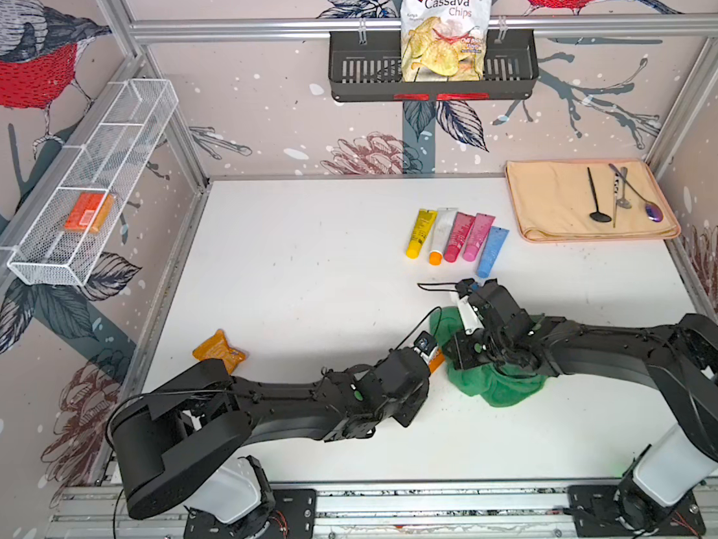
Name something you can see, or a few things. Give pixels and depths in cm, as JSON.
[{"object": "dark pink toothpaste tube", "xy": [463, 222], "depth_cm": 112.4}, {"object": "yellow toothpaste tube", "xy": [425, 220], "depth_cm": 112.7}, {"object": "black ladle", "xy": [598, 216], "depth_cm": 113.5}, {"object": "beige cloth mat", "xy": [555, 200], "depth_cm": 119.6}, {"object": "white wire shelf basket", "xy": [132, 119], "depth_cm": 91.4}, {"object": "purple spoon", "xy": [654, 214], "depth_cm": 114.8}]
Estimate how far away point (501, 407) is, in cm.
85.8
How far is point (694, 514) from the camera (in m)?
0.742
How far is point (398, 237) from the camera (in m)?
1.095
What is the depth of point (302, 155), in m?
1.236
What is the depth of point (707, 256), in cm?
105.8
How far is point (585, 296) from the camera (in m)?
1.004
